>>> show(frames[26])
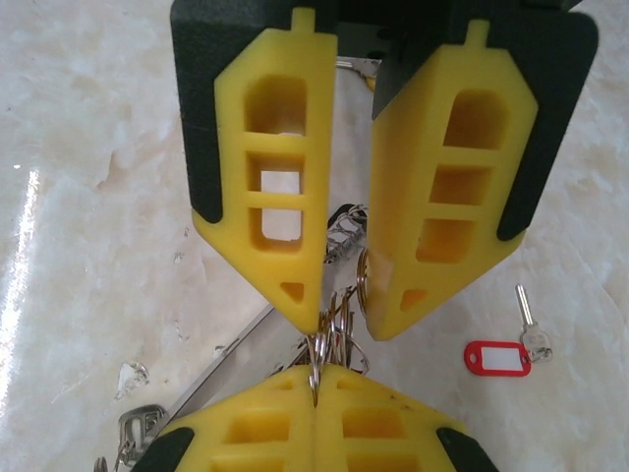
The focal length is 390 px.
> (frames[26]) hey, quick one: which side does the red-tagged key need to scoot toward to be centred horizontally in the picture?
Left.
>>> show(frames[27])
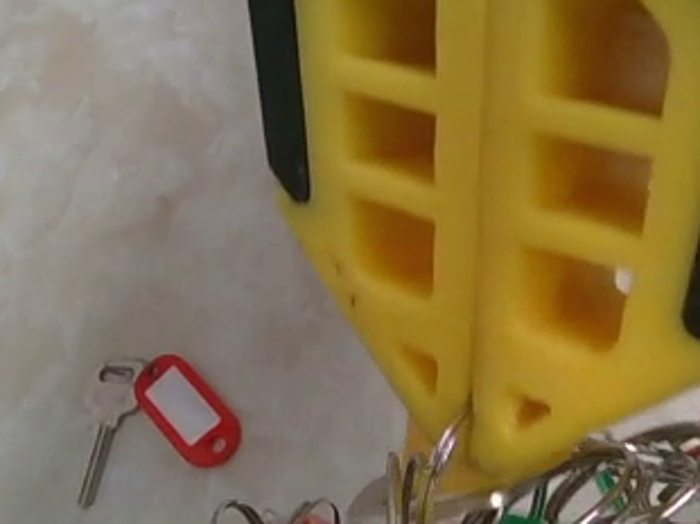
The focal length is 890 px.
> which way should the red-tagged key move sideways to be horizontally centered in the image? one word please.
Right.
